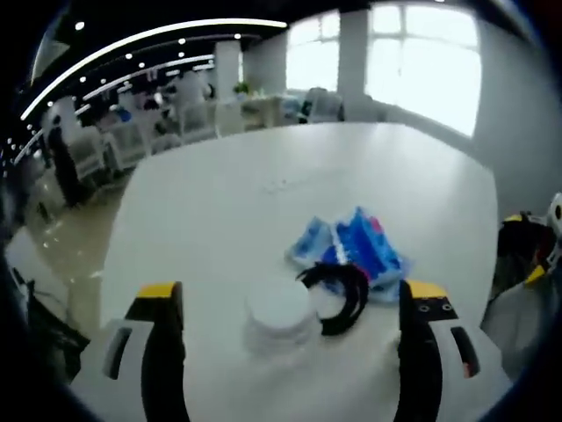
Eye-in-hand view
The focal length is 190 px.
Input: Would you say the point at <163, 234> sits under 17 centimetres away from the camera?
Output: No.
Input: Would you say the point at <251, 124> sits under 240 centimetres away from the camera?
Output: No.
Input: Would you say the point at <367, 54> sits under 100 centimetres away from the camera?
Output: No.
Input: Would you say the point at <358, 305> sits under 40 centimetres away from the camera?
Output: Yes.
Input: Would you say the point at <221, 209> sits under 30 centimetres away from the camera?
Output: No.
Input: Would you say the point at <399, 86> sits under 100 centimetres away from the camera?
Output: No.
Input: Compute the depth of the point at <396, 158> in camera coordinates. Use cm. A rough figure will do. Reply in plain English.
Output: Looks like 73 centimetres.
